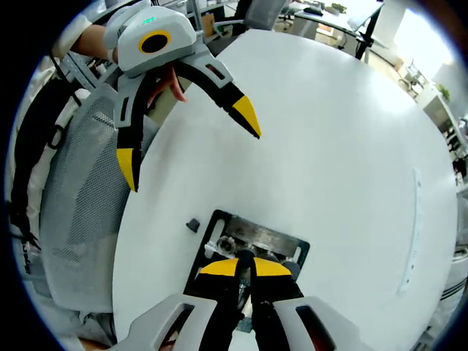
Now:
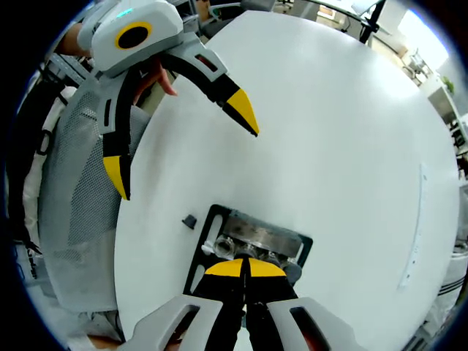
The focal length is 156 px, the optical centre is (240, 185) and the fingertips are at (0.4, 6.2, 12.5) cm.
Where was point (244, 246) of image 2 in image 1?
[245, 245]
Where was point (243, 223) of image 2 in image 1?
[244, 224]
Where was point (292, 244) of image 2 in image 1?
[289, 244]
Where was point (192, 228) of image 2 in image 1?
[195, 231]
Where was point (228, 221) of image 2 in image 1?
[230, 223]
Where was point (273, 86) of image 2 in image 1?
[275, 98]
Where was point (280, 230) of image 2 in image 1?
[279, 233]
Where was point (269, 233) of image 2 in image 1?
[268, 234]
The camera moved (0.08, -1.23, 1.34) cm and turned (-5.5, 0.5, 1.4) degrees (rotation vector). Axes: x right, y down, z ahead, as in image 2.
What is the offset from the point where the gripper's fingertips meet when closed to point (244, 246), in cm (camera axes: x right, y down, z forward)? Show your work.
In image 1: (245, 245)
Lens distortion: small
Without the rotation = (245, 245) rotated by (5.5, -0.5, -1.4) degrees = (245, 228)
Shift in y = 228 - 246 = -18 px
Pixels from centre = 228 - 185 = 43 px
Depth = (focal length × move down - pixels from centre × move ahead) / shift = (156 × (-1.23) - 43 × 1.34) / (-18) = (-191.88 - 57.62) / (-18) = -249.5 / (-18) = 13.9 cm
Right of the camera ≈ 0.4 cm
Down from the camera ≈ 5.8 cm
From the fingertips = (right, down, depth) - fingertips = (0.4, 5.8, 13.9) - (0.4, 6.2, 12.5) = (0.0, -0.4, 1.4) cm
Between the fingers? maybe
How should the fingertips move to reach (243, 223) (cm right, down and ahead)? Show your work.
In image 1: (244, 224)
Lens distortion: small
Without the rotation = (244, 224) rotated by (5.5, -0.5, -1.4) degrees = (243, 208)
Shift in y = 208 - 223 = -15 px
Pixels from centre = 208 - 185 = 23 px
Depth = (focal length × move down - pixels from centre × move ahead) / shift = (156 × (-1.23) - 23 × 1.34) / (-15) = (-191.88 - 30.82) / (-15) = -222.7 / (-15) = 14.8 cm
Right of the camera = (x - centre x) × depth / focal length = (243 - 240) × 14.8 / 156 = 0.3 cm
Down from the camera = (y - centre y) × depth / focal length = (223 - 185) × 14.8 / 156 = 3.6 cm
From the fingertips = (right, down, depth) - fingertips = (0.3, 3.6, 14.8) - (0.4, 6.2, 12.5) = (-0.1, -2.6, 2.3) cm
Between the fingers? no
